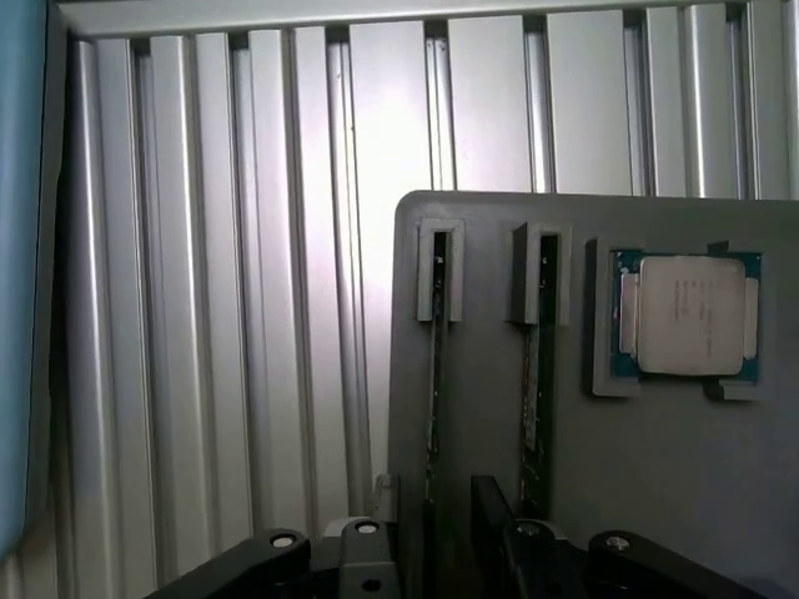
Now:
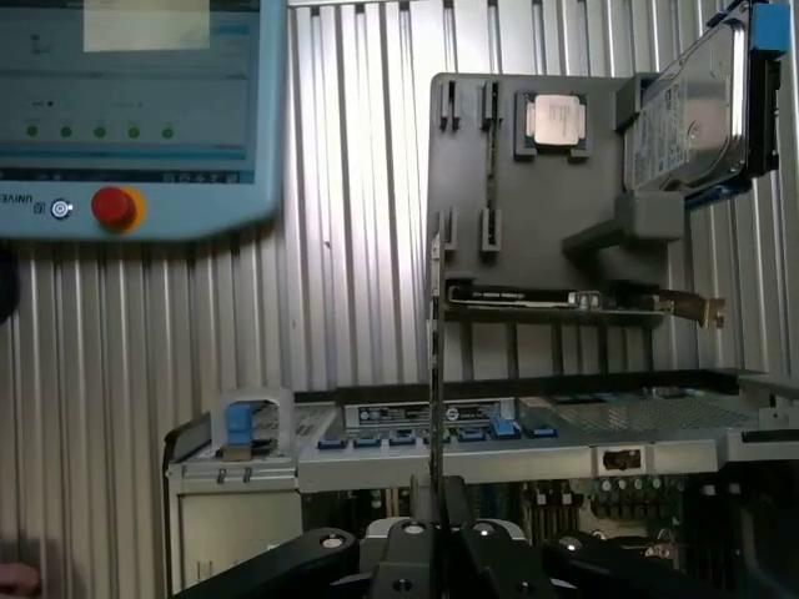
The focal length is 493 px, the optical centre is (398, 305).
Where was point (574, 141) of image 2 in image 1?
[733, 367]
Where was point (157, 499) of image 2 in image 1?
out of view
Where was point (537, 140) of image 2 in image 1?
[643, 363]
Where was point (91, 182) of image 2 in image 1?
out of view
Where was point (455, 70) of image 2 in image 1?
[450, 184]
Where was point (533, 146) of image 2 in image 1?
[633, 374]
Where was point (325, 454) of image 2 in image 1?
out of view
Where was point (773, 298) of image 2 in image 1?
out of view
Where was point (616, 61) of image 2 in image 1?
out of view
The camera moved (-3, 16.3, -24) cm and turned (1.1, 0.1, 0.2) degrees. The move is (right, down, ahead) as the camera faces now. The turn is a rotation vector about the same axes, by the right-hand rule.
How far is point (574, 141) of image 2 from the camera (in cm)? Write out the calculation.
Same point in image 1: (733, 367)
Lens distortion: small
Corrected for the turn = (733, 367) rotated by (-1.1, -0.1, -0.2) degrees = (733, 375)
Shift in y = 375 − 141 = 234 px
Pixels from centre = 375 − 305 = 70 px
Depth = (focal length × move down − pixels from centre × move ahead) ÷ shift = (493 × 16.3 − 70 × (-24)) ÷ 234 = (8035.9 − (-1680)) ÷ 234 = 9715.9 ÷ 234 = 41.5 cm
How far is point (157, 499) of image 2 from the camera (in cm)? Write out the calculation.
Same point in image 1: out of view, so can't triangulate
Depth by eye ≈ 42.4 cm
